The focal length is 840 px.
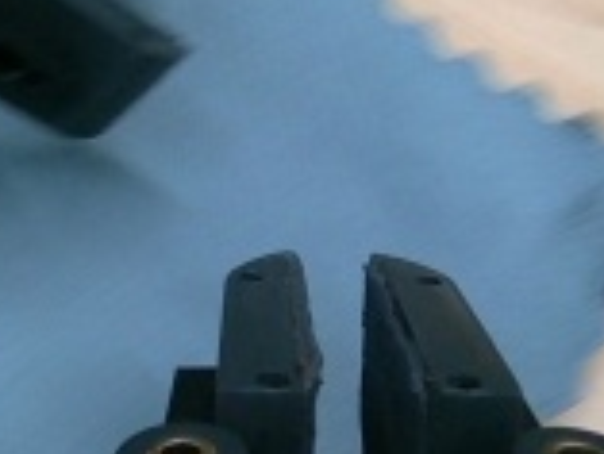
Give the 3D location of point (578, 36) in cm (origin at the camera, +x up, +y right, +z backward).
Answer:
(4.1, 6.0, -19.0)

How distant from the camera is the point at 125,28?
0.130 m

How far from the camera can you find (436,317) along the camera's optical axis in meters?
0.081

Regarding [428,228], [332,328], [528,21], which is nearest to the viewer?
[332,328]

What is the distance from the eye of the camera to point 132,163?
0.155 meters

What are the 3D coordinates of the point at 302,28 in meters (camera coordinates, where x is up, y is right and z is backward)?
(0.042, 0.000, -0.182)

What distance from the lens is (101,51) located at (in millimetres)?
130

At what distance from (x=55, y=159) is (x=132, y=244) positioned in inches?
0.94

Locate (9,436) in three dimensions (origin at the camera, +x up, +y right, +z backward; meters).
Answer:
(-0.032, -0.044, -0.122)

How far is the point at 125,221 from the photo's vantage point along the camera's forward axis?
14.7cm

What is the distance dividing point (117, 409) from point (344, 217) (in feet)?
0.177

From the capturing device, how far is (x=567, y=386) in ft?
0.453

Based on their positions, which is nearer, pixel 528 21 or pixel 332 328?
pixel 332 328

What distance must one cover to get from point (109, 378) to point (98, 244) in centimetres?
2.6

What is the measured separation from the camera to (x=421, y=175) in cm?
16.1

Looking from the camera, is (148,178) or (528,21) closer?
(148,178)

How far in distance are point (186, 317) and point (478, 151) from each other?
0.068m

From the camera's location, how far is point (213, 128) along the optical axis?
0.163 meters

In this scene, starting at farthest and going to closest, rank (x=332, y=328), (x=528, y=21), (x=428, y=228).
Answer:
(x=528, y=21), (x=428, y=228), (x=332, y=328)

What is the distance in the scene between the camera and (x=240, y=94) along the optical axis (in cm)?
16.9

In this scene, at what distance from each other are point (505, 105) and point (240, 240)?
0.065m
